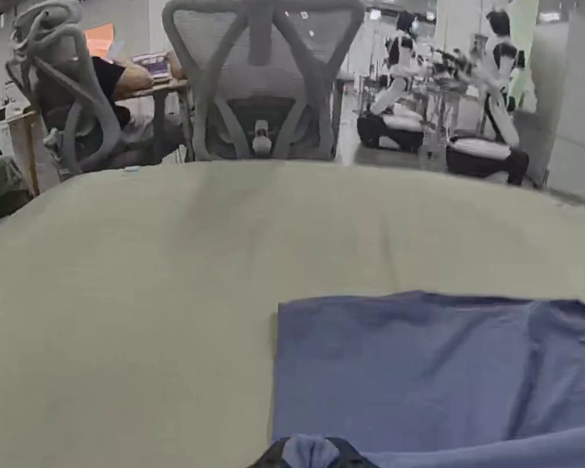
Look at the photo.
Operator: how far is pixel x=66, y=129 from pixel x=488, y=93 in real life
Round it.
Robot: 286 cm.
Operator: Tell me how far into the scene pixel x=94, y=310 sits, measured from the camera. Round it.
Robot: 32 cm.
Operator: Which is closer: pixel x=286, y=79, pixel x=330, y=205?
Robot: Pixel x=330, y=205.
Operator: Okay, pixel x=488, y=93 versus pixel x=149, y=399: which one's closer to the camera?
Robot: Pixel x=149, y=399.
